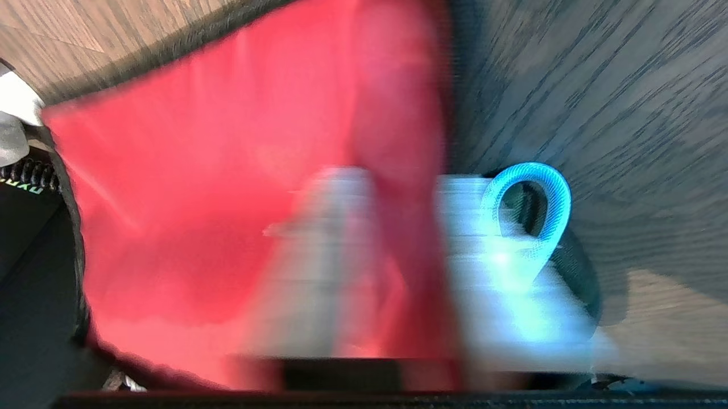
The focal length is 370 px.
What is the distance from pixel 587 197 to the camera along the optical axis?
18.7cm

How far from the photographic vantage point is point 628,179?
17.2 centimetres

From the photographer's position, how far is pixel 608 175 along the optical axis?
17.3 cm

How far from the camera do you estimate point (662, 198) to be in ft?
0.58
